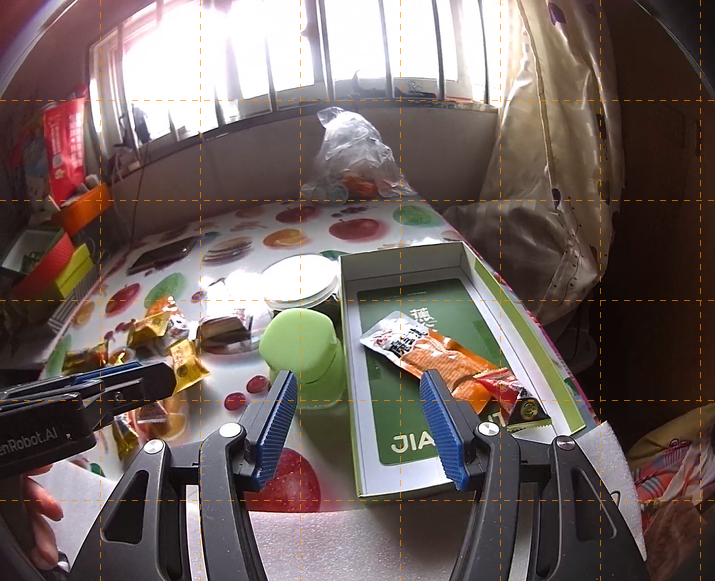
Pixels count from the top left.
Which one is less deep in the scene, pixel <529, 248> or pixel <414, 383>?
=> pixel <414, 383>
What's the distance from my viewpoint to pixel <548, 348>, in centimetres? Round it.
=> 22 centimetres
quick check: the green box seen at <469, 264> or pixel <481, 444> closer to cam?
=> pixel <481, 444>
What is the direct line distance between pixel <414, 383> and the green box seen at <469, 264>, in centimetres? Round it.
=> 16 centimetres
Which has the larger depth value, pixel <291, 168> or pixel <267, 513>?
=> pixel <291, 168>
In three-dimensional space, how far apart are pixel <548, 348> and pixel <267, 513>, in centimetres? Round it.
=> 27 centimetres
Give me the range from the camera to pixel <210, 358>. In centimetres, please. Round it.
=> 25 centimetres
